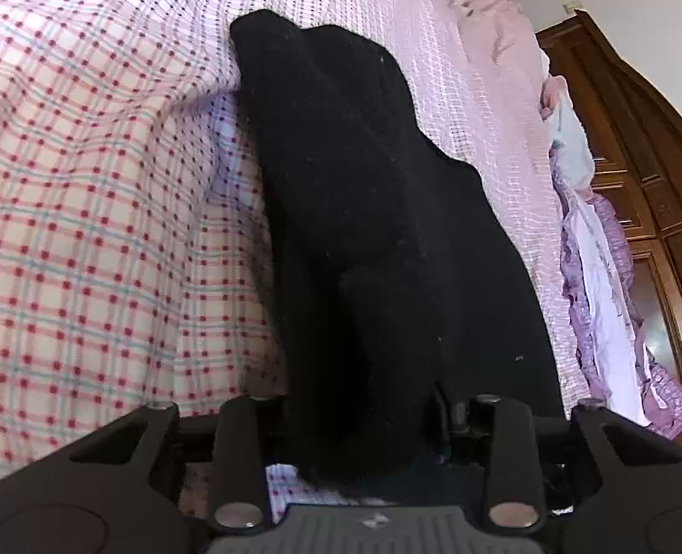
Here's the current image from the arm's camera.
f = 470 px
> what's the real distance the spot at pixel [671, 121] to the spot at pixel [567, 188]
approximately 87.6 centimetres
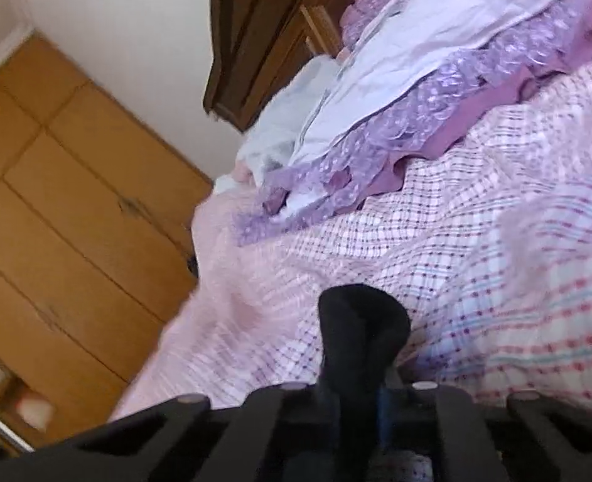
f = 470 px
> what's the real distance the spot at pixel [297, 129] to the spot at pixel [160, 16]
approximately 123.3 centimetres
